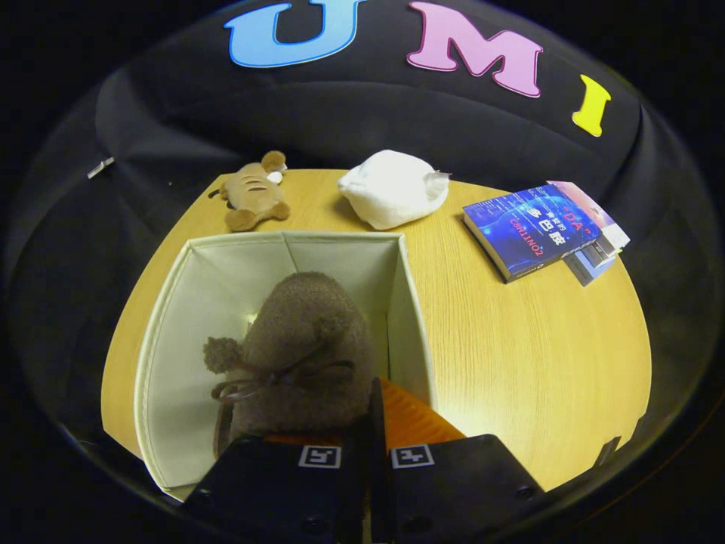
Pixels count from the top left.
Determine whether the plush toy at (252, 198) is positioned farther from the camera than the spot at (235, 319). yes
